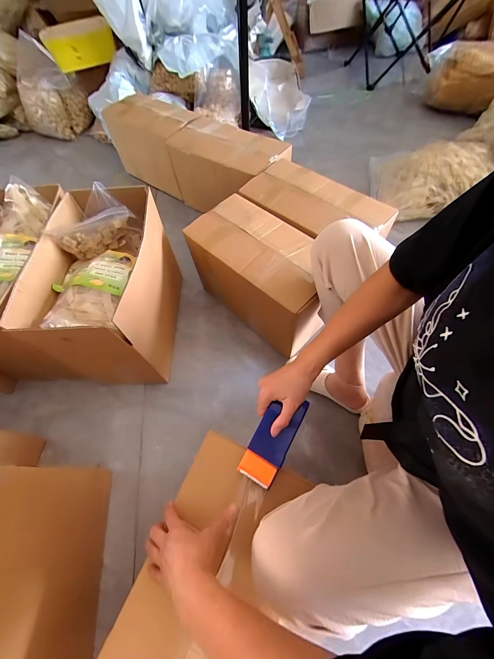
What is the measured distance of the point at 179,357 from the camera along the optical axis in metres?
0.858

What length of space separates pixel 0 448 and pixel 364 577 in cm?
70.8

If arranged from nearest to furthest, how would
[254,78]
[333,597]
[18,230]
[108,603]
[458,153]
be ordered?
1. [333,597]
2. [108,603]
3. [18,230]
4. [458,153]
5. [254,78]

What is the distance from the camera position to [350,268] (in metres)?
0.555

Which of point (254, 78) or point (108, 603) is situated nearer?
point (108, 603)

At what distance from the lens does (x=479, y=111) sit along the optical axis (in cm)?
124.8

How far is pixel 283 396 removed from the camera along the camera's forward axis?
0.438m

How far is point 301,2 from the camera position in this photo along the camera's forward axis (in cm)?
151.1

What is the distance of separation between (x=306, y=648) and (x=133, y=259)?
2.403 feet

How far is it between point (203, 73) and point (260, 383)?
1.547 m

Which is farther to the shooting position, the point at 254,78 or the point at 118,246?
the point at 254,78

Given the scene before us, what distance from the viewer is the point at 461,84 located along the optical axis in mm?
1194

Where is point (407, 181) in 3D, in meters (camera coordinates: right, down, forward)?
(0.619, -0.567, 1.051)

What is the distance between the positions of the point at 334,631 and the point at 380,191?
1.267 m

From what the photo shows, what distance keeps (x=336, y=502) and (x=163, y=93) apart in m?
1.798

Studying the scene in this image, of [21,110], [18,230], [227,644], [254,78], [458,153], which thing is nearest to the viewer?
[227,644]

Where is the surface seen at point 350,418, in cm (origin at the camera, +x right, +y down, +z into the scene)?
(27.8, 23.6, 73.1)

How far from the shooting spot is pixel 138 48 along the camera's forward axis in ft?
4.118

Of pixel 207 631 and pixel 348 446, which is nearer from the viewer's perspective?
pixel 207 631

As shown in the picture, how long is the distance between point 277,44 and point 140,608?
8.085ft

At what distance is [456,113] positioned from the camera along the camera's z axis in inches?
49.43

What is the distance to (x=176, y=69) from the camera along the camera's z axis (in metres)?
1.370

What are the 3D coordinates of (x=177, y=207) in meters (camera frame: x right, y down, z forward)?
(-0.298, -0.524, 1.176)
